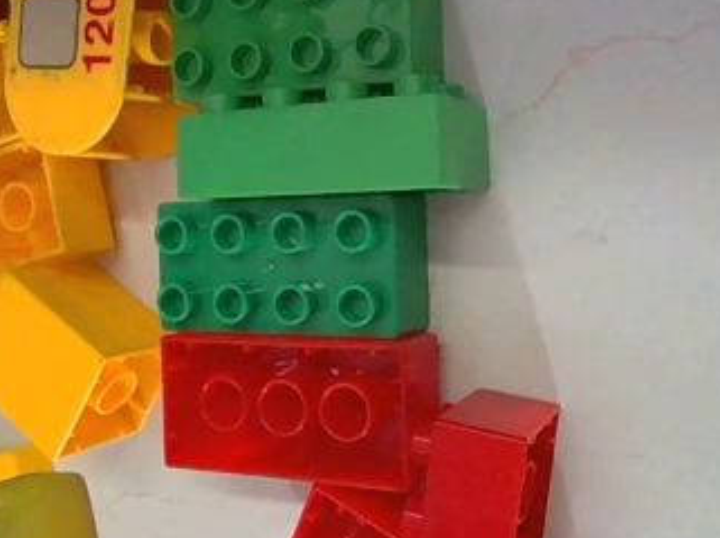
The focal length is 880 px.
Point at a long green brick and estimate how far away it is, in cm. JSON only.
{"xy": [422, 142], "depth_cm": 17.5}
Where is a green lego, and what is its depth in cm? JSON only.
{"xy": [292, 265], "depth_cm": 20.0}
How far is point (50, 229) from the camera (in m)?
0.23
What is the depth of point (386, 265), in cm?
19.0
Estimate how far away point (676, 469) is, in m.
0.18
